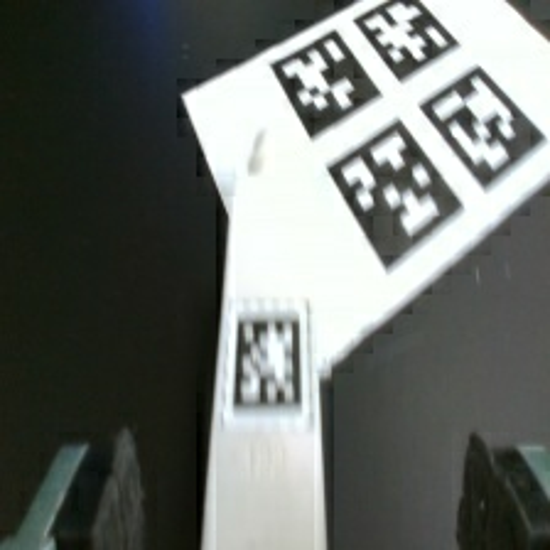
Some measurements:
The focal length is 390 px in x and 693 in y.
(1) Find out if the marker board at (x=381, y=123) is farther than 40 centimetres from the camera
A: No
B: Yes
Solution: A: No
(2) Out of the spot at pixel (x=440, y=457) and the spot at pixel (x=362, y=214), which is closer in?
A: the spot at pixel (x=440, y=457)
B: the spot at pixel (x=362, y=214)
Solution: A: the spot at pixel (x=440, y=457)
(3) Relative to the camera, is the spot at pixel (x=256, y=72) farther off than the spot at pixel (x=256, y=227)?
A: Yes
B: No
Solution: A: Yes
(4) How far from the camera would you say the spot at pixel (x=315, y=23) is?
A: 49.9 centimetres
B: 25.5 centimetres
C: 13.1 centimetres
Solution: B: 25.5 centimetres
